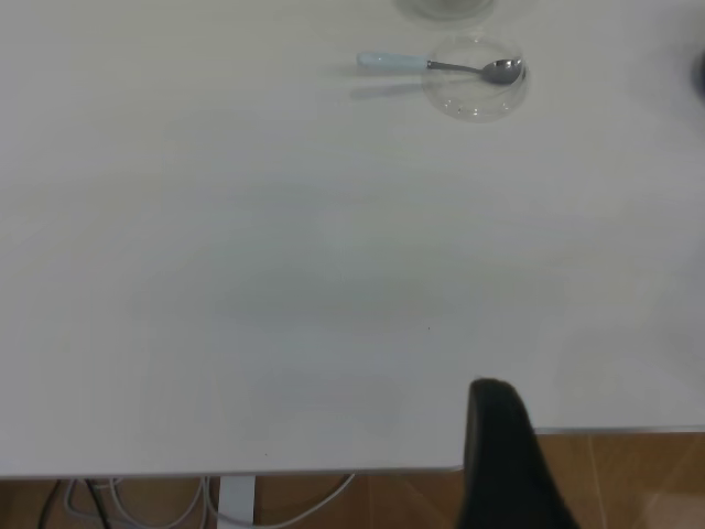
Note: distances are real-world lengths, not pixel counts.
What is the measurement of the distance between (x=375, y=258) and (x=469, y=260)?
0.232 feet

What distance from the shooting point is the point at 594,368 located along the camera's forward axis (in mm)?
465

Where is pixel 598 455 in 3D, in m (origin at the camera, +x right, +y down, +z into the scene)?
(0.422, 0.325, 1.204)

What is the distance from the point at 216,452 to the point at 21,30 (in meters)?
0.418

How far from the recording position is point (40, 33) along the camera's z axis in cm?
59.6

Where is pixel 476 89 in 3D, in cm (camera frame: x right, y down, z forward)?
(9.8, -15.3, 56.9)

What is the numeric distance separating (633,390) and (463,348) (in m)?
0.116

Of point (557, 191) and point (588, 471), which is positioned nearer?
point (557, 191)

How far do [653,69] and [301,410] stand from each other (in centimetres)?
40.9

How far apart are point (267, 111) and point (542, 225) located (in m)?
0.242

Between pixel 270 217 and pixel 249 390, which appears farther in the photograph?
pixel 270 217

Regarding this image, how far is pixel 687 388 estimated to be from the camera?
45.9 centimetres

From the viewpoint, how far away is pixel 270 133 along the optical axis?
553 millimetres

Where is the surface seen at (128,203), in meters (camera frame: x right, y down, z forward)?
(-0.180, -0.054, 0.526)

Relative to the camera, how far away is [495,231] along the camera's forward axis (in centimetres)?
51.3

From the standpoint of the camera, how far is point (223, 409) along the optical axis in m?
0.457

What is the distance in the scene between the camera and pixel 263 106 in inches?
22.20

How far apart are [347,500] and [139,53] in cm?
83.7

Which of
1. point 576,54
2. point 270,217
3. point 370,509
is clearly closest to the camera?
point 270,217

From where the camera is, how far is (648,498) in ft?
3.860

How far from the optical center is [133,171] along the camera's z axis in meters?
0.538

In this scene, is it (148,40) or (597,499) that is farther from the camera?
(597,499)

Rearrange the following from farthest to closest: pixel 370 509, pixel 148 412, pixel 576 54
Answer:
pixel 370 509 → pixel 576 54 → pixel 148 412
